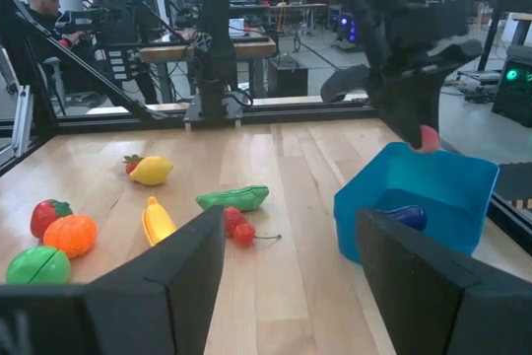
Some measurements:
If the photo is flipped horizontally, on which side of the purple eggplant would the banana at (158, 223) appear: left or right?
1. right
2. left
-> 1
Would an arrow drawn from the gripper pointing toward the banana aim to the left or right?
1. right
2. left
-> 2
Pushing it away from the image centre, which direction does the blue tupperware go: left or right?
1. left
2. right
-> 2
From the camera's view, is it false that the blue tupperware is to the left of the gripper?
1. no
2. yes
-> 2
Is it false that the purple eggplant sits left of the photo's centre?
1. yes
2. no
-> 1
